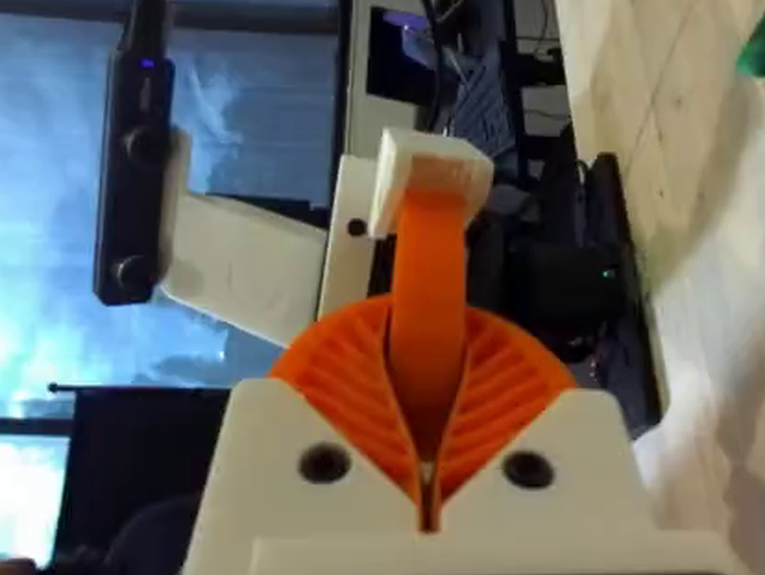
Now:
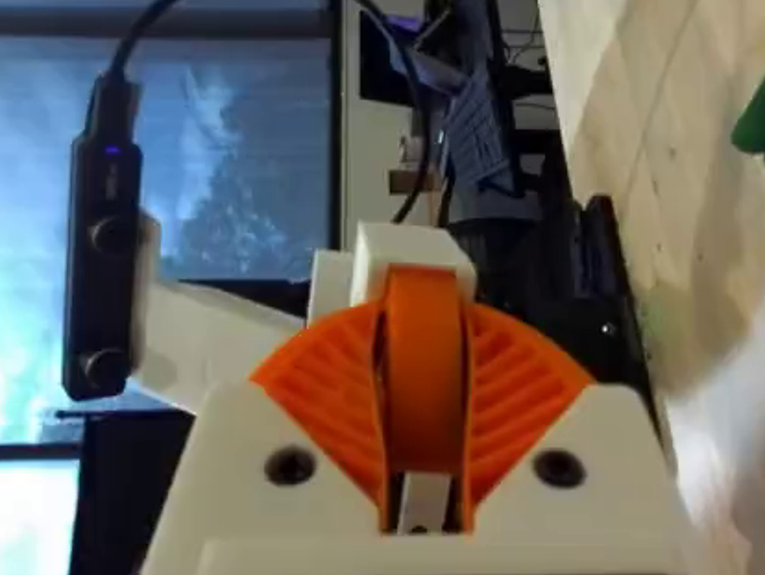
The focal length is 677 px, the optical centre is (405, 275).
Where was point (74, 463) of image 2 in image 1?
[64, 440]
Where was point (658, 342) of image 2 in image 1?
[656, 283]
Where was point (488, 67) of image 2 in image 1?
[500, 49]
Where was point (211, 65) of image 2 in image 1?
[219, 54]
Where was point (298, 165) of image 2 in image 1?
[301, 156]
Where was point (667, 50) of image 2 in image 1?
[678, 6]
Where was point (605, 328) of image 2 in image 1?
[605, 273]
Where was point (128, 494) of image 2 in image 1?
[118, 468]
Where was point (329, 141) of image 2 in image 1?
[333, 134]
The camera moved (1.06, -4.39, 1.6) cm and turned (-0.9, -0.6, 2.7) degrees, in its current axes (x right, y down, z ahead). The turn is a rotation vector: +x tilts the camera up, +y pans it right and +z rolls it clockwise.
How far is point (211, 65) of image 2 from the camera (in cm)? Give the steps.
Same point in image 1: (219, 54)
Lens distortion: small
Without the rotation = (219, 54) rotated by (0.9, 0.6, -2.7) degrees = (215, 52)
Parallax in y = 52 - 65 = -13 px
Pixels from centre = 52 - 275 = -223 px
Depth = (focal length · move down - pixels from centre · move ahead) / parallax = (677 · (-4.39) - (-223) · 1.6) / (-13) = (-2972.03 - (-356.8)) / (-13) = -2615.23 / (-13) = 201.2 cm
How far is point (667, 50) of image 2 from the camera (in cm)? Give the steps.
Same point in image 1: (678, 6)
Lens distortion: small
Without the rotation = (678, 6) rotated by (0.9, 0.6, -2.7) degrees = (675, -20)
Parallax in y = -20 - 50 = -70 px
Pixels from centre = -20 - 275 = -295 px
Depth = (focal length · move down - pixels from centre · move ahead) / parallax = (677 · (-4.39) - (-295) · 1.6) / (-70) = (-2972.03 - (-472)) / (-70) = -2500.03 / (-70) = 35.7 cm
